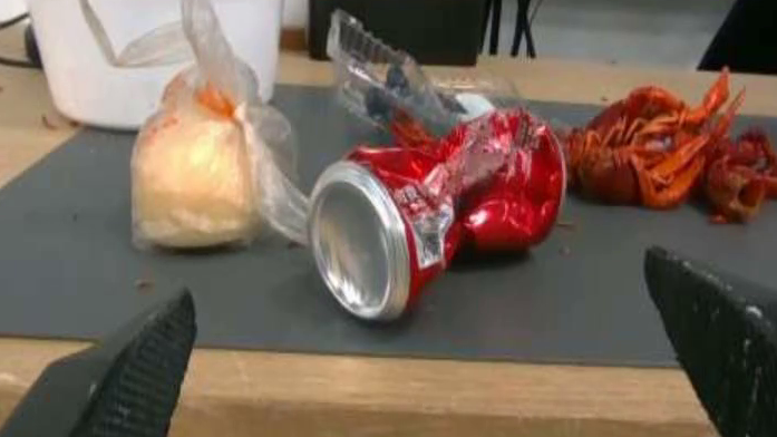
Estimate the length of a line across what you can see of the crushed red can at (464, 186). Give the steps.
Real size ≈ 13.4 cm
Opposite edges: (317, 264), (556, 139)
Apparent size = √((556 − 317)² + (264 − 139)²) = 270 px
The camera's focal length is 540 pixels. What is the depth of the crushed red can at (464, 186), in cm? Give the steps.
Distance = focal length × real size ÷ apparent size = 540 × 13.4 ÷ 270 = 26.8 cm
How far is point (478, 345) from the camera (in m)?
0.23
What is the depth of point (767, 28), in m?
1.60
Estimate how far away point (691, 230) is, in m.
0.34
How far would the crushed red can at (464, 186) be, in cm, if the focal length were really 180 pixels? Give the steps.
Distance = focal length × real size ÷ apparent size = 180 × 13.4 ÷ 270 = 8.9 cm
